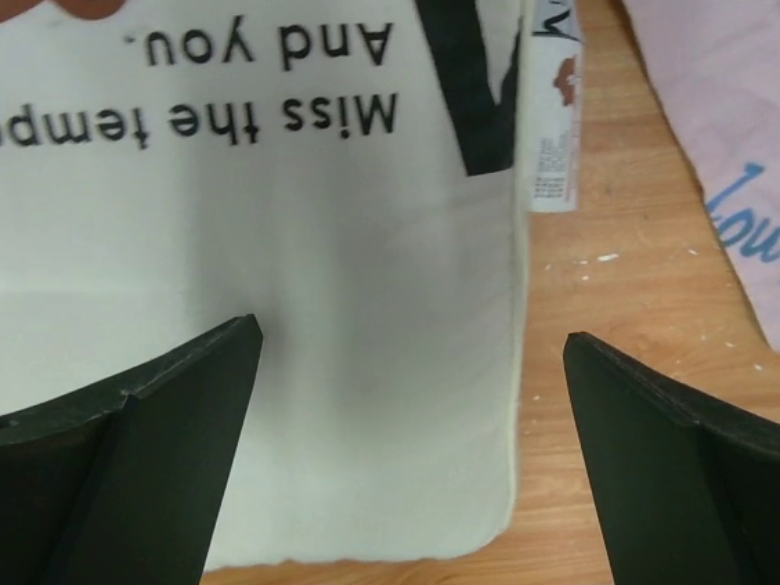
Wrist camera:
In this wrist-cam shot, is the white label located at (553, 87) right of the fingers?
Yep.

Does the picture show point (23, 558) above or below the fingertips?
Below.

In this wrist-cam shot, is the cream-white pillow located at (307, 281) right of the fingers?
Nope.

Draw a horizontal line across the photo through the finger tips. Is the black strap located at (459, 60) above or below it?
Above.

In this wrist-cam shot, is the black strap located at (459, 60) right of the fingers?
Yep.

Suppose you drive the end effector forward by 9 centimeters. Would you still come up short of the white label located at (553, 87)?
Nope.

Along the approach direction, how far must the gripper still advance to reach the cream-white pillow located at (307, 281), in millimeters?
12 millimeters.

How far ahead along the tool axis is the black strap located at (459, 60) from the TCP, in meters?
0.048 meters.

